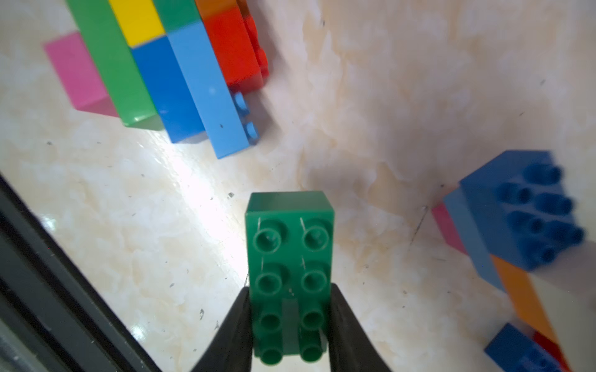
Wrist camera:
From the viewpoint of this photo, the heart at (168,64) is one hundred three millimetres away.
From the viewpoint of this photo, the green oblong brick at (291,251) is seventy-nine millimetres away.
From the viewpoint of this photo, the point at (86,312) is one hundred forty-nine millimetres away.
